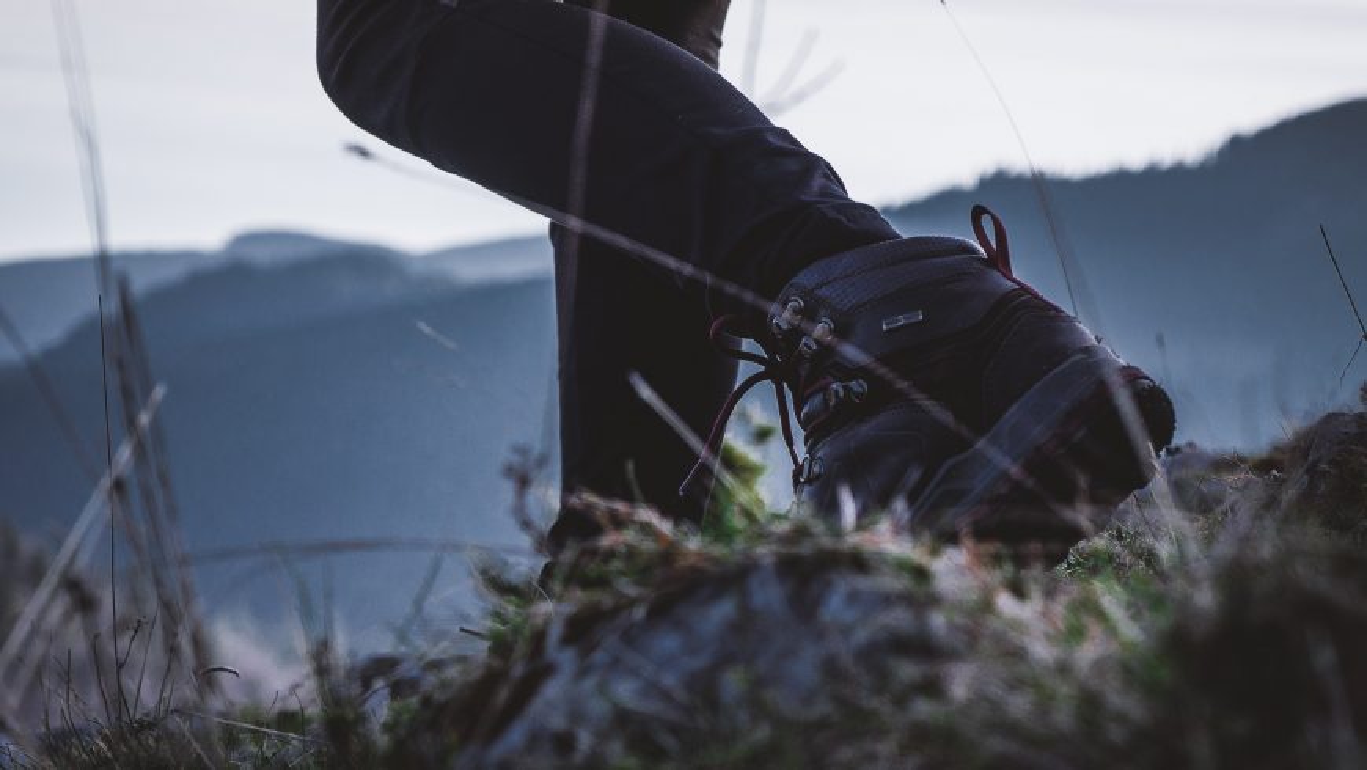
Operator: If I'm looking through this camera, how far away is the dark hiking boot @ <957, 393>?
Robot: About 100.4 cm.
